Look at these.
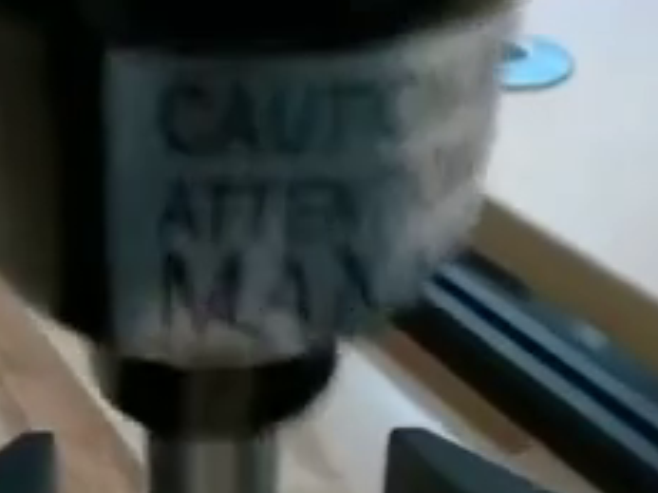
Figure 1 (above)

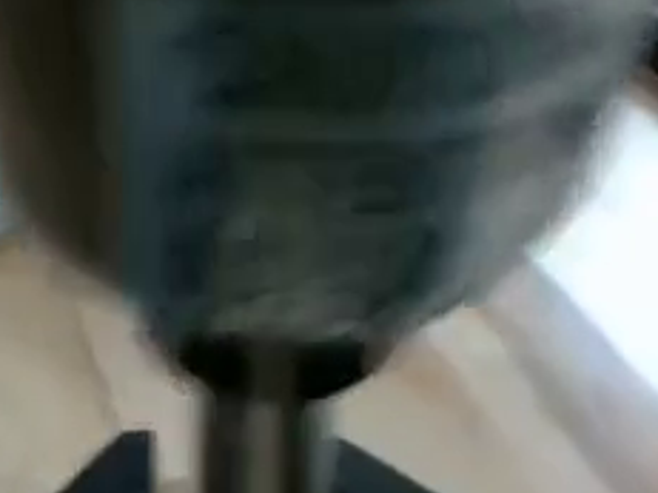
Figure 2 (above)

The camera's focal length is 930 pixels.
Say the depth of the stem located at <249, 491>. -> Approximately 8.4 cm.
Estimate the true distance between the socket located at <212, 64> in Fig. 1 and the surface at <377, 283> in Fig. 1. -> Approximately 2.0 cm.
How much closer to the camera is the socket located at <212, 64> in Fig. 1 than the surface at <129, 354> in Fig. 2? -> 19.7 cm.
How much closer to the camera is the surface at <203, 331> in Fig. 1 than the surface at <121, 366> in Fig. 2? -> 18.3 cm.
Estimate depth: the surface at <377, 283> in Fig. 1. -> Approximately 6.6 cm.
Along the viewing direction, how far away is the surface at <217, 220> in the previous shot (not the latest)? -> Approximately 6.1 cm.
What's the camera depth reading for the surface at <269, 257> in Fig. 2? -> Approximately 6.5 cm.
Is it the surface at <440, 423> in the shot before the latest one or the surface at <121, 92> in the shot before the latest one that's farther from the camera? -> The surface at <440, 423> in the shot before the latest one.
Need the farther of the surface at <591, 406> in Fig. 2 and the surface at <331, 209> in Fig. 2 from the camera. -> The surface at <591, 406> in Fig. 2.
